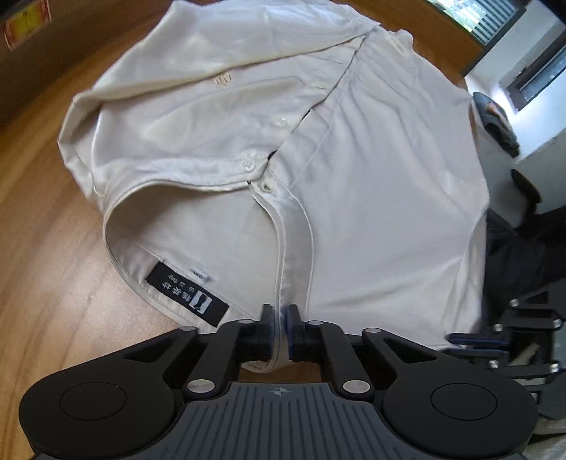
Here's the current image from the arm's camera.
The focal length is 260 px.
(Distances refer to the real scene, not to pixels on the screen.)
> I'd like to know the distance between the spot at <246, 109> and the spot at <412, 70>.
14.5 in.
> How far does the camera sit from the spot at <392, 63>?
14.3 in.
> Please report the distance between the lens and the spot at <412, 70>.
14.9 in.
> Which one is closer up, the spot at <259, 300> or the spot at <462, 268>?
The spot at <259, 300>.
